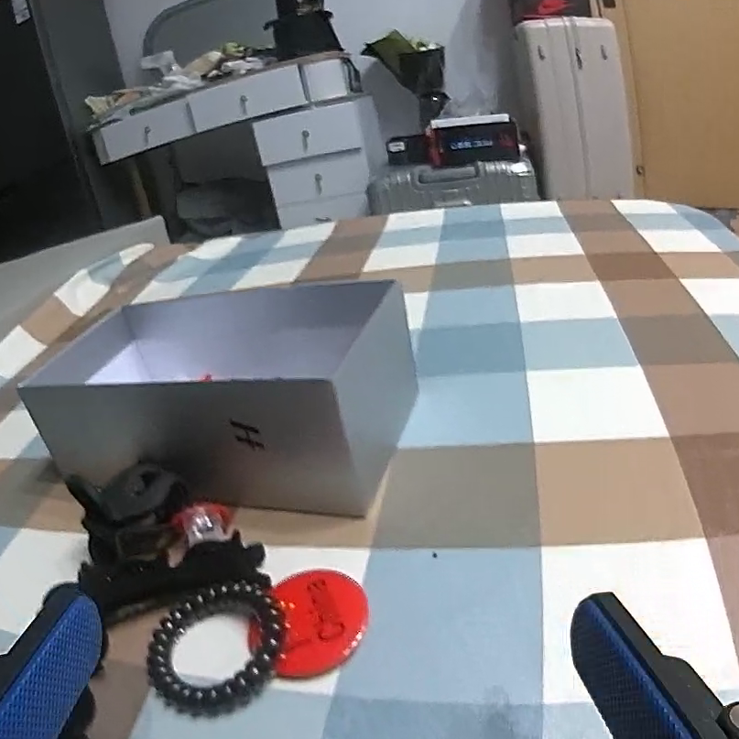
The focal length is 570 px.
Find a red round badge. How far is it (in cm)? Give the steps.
Pixel: (326, 612)
Edges: (285, 625), (366, 621)
Size in the image = √((366 - 285)² + (625 - 621)²) = 81 px
Real size ≈ 2.7 cm
Depth = focal length × real size / size in the image = 570 × 2.7 / 81 = 19.0 cm
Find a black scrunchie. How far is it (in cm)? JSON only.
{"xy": [255, 599], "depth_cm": 18.7}
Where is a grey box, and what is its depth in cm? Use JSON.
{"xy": [276, 396], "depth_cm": 20.2}
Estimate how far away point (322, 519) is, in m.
0.230
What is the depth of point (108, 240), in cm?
70.7
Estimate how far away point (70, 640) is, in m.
0.093
